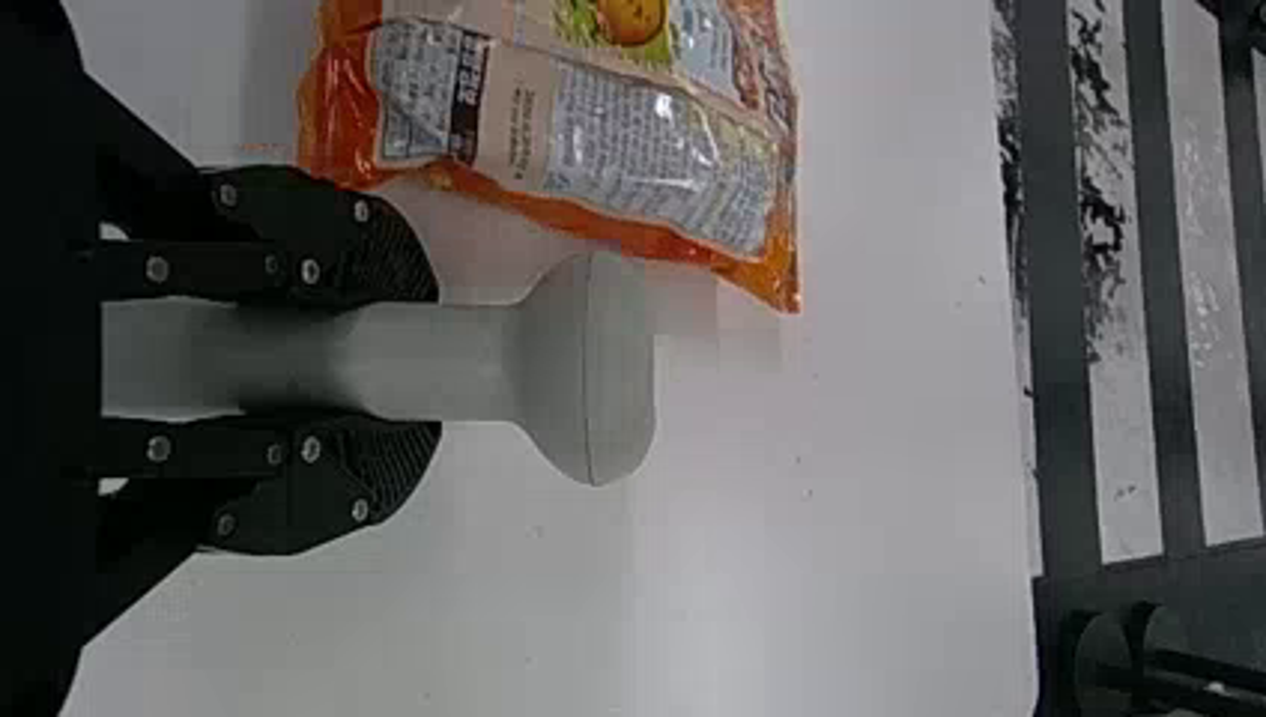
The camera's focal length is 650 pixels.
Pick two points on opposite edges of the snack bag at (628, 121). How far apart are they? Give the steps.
Physical span ≈ 20.5 cm
Endpoints: (325, 35), (793, 169)
Apparent span = √((793 − 325)² + (169 − 35)²) = 487 px
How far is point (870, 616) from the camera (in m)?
0.383
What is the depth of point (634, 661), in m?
0.303
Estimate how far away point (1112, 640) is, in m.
1.866
